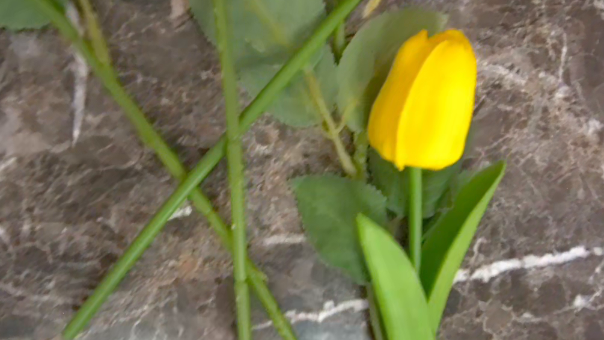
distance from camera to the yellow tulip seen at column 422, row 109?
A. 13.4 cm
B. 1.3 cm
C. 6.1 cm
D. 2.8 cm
A
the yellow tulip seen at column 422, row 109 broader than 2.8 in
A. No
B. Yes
A
